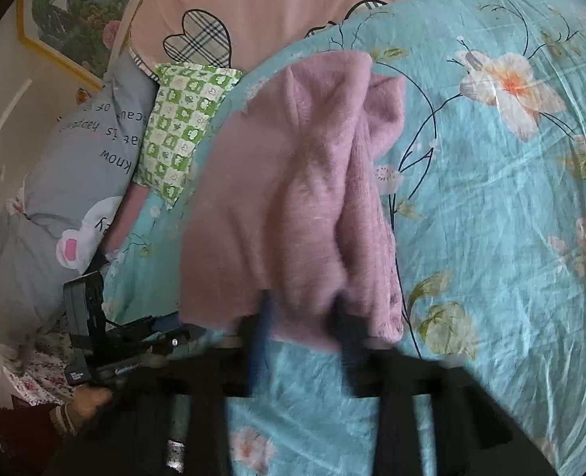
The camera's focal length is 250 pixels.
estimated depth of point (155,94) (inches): 19.8
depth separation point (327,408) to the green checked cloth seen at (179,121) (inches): 13.2
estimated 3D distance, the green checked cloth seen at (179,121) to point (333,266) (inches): 21.1
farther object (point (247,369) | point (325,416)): point (325,416)
